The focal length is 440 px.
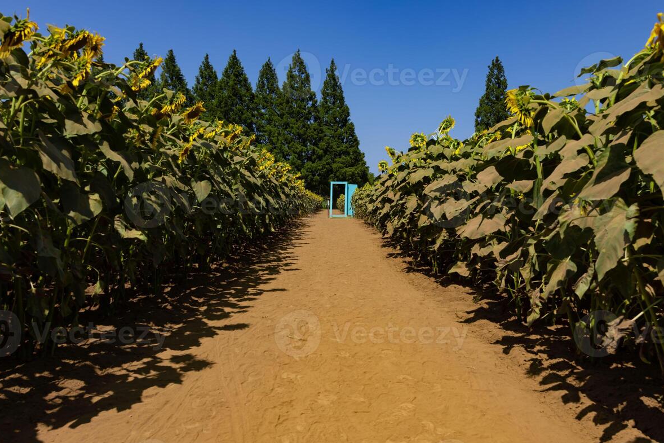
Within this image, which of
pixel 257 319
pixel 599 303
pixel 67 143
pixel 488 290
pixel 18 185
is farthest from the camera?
pixel 488 290

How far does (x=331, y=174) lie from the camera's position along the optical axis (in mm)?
51795

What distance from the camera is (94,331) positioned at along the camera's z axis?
152 inches

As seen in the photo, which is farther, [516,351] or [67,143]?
[516,351]

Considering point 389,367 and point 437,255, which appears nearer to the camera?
point 389,367

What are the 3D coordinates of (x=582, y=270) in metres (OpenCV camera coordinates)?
(1.73, 0.34, 3.01)

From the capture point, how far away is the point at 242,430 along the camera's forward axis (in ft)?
8.16

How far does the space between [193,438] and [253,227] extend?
7.93 metres

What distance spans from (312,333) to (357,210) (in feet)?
81.6

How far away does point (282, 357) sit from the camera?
3614 mm

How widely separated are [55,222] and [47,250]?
1.83 feet

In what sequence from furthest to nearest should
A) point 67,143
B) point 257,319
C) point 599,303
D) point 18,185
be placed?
point 257,319 > point 599,303 > point 67,143 > point 18,185

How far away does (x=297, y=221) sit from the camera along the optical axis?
2290 centimetres

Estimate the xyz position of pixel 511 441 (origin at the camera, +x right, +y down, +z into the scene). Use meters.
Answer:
(0.99, 1.21, 2.40)

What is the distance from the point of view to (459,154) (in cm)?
630

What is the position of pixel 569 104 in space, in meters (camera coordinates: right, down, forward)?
(1.68, -0.83, 3.09)

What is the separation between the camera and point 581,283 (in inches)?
94.5

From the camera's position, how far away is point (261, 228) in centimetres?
1118

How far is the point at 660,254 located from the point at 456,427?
58.7 inches

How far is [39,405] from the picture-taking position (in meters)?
2.62

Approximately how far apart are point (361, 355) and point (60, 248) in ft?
7.79

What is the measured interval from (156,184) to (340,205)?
39709mm

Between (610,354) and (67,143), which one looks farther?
(610,354)
